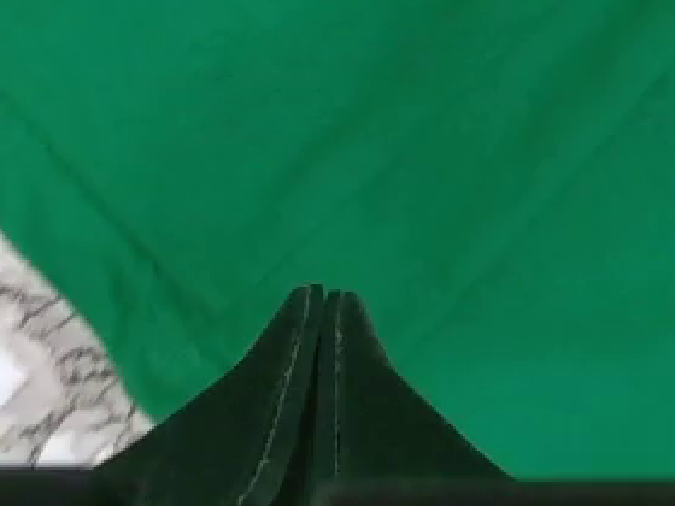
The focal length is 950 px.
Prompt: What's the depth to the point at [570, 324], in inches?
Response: Its depth is about 7.3 in.

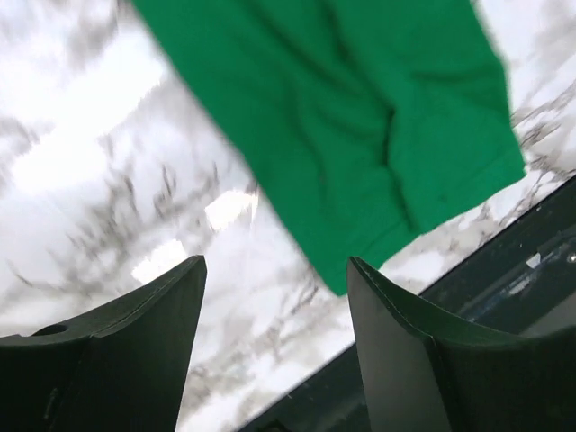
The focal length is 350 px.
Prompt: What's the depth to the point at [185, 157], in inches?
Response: Its depth is about 9.0 in.

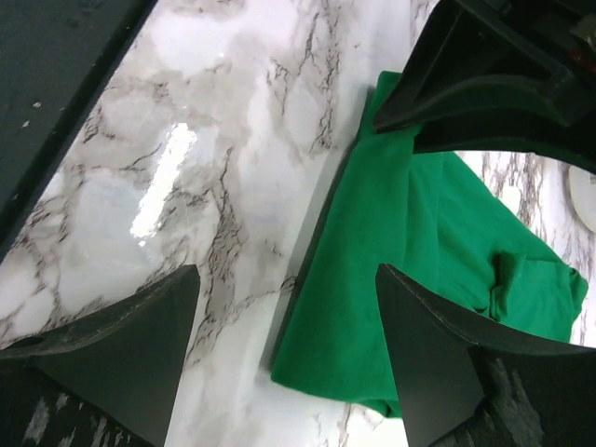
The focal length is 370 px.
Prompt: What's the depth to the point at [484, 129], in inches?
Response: Its depth is about 7.5 in.

